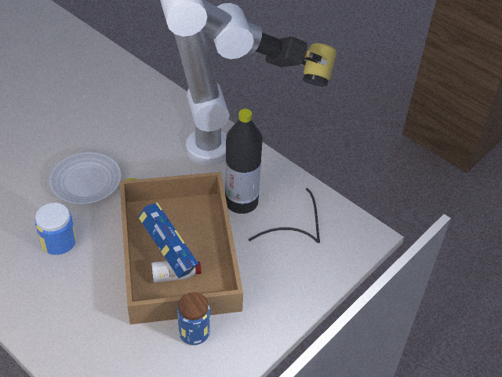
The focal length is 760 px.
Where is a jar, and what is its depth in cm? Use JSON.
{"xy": [319, 70], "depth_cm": 195.1}
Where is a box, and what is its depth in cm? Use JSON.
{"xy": [168, 239], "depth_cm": 175.3}
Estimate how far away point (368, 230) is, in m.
1.950
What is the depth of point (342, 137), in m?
3.435
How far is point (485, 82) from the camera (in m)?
2.977
